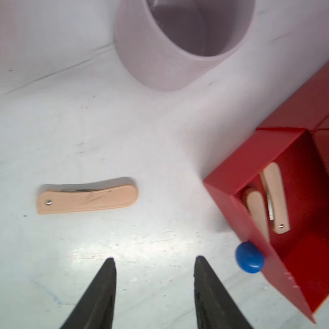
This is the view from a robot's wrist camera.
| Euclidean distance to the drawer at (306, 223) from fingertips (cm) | 31.2 |
